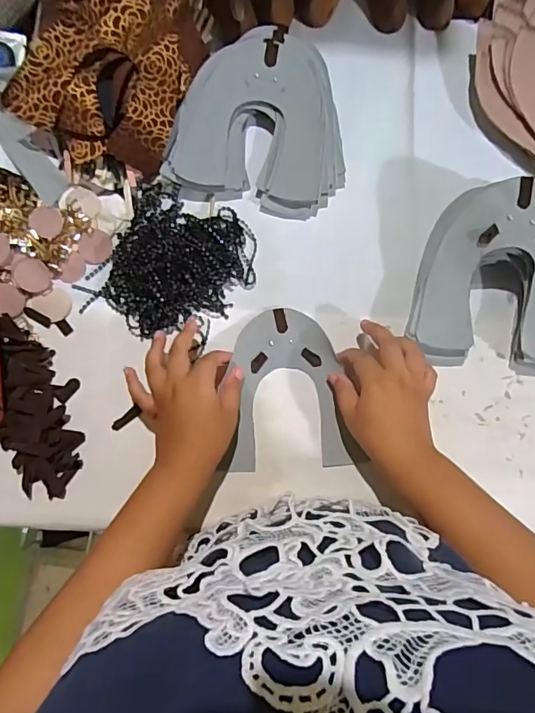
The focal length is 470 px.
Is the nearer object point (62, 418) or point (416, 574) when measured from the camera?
point (416, 574)

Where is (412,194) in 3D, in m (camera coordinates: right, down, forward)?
(0.157, -0.176, 0.512)

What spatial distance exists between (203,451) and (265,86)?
392 mm

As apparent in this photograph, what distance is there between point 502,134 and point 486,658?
0.521 meters

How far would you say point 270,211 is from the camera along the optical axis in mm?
516

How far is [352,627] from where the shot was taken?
0.609ft

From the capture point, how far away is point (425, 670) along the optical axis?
0.549 feet

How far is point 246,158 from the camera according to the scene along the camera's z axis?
0.533 metres

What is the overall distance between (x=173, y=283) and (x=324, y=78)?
11.08 inches

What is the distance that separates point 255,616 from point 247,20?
0.575 metres

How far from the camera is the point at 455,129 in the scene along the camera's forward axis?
526 millimetres

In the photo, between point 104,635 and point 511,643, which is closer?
point 511,643

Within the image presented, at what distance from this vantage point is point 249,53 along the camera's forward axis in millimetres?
516

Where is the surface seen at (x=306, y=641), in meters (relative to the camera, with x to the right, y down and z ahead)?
(0.015, 0.108, 0.179)

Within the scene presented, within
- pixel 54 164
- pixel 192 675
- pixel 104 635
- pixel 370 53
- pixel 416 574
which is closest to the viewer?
pixel 192 675

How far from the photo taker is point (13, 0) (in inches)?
19.86

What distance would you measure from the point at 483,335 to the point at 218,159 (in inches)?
13.25

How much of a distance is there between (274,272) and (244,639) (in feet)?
1.253

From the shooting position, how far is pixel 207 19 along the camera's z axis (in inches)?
21.12

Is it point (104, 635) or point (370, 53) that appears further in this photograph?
point (370, 53)

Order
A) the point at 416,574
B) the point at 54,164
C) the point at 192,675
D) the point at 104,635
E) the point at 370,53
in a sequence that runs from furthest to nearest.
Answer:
the point at 370,53, the point at 54,164, the point at 416,574, the point at 104,635, the point at 192,675

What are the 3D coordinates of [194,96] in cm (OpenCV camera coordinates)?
(-7.8, -27.6, 50.2)

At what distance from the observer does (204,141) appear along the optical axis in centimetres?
50.6
